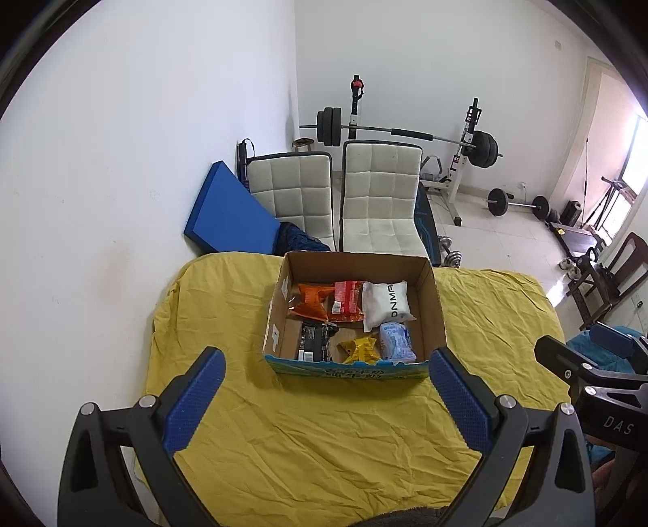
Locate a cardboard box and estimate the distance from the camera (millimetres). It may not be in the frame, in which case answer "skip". (429,284), 510 mm
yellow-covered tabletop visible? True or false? true
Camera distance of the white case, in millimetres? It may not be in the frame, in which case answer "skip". skip
